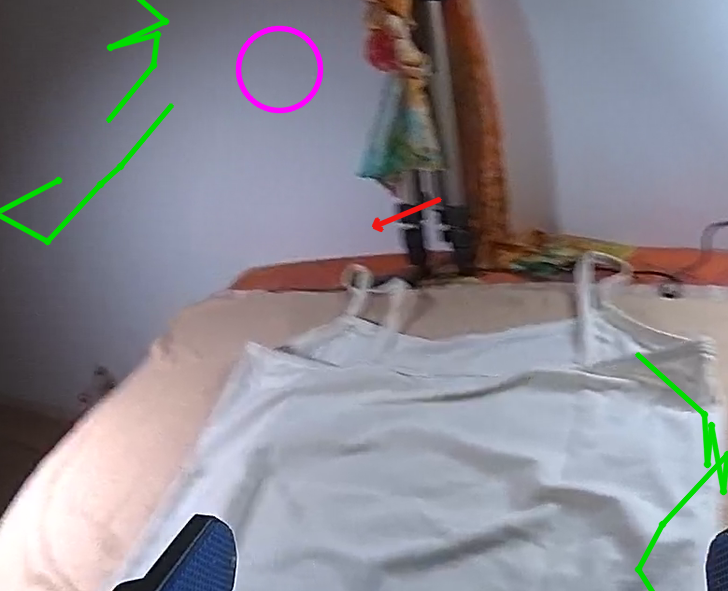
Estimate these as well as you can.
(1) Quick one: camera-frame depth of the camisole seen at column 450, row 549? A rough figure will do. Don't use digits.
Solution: eleven inches
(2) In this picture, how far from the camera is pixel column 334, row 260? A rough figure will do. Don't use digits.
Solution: twenty-six inches
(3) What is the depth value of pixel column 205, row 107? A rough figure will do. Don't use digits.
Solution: twenty-six inches
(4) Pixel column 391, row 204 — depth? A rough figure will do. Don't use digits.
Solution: twenty-four inches
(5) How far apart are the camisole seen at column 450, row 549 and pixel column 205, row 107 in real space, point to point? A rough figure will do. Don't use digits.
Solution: twenty-two inches
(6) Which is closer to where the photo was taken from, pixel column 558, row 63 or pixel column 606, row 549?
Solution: pixel column 606, row 549
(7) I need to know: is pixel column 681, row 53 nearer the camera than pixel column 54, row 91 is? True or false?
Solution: true
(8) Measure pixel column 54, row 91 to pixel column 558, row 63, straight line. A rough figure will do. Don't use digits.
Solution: twenty-eight inches
